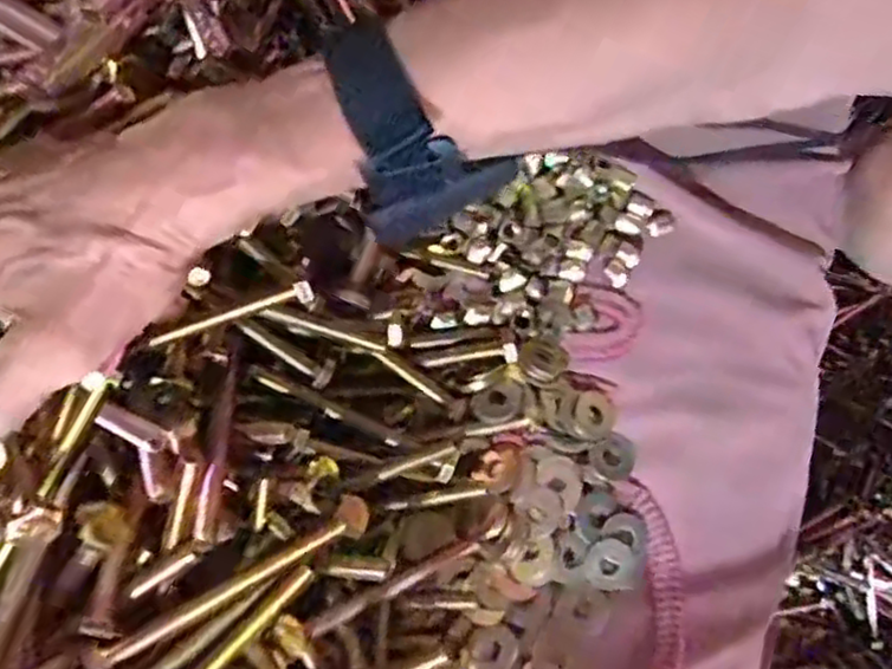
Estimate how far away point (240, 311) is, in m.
0.339
